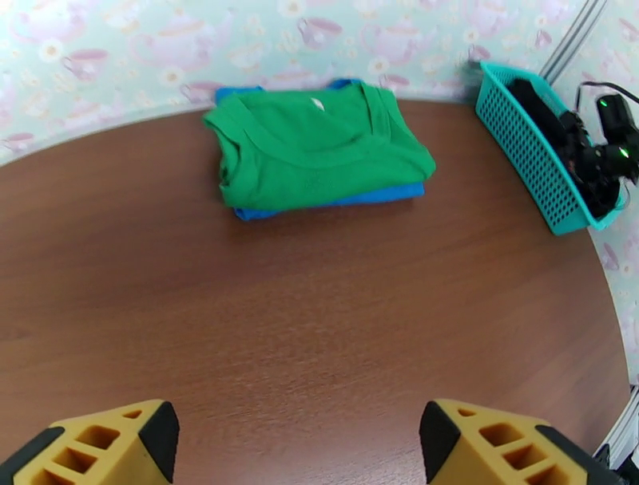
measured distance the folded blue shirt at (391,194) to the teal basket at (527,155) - 29.3 cm.
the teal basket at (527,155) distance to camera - 44.8 cm.
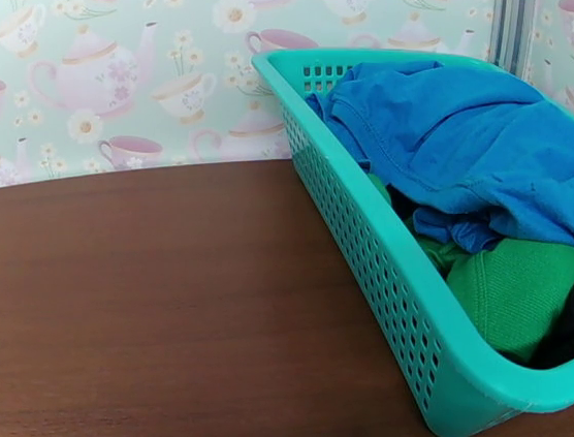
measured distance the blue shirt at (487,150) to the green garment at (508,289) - 9.6 cm.
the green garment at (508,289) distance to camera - 18.2 cm.
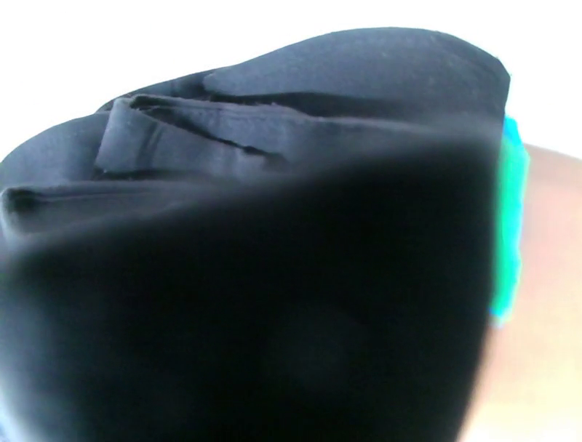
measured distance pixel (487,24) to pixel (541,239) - 21.4 cm.
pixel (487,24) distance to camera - 16.3 cm.
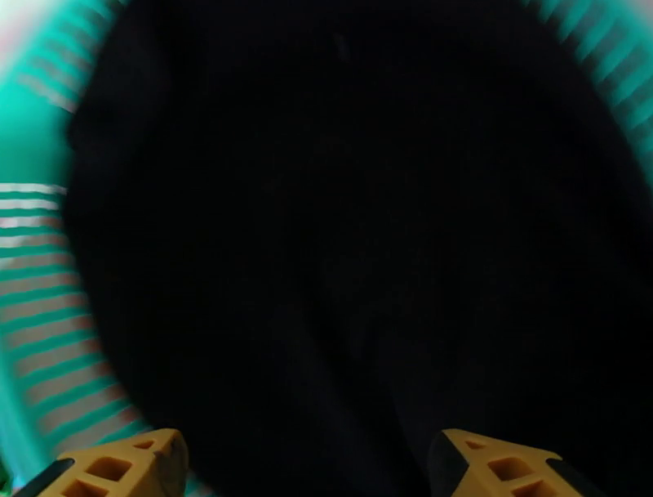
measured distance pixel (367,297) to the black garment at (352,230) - 3.1 cm.
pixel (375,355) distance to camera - 15.1 cm.
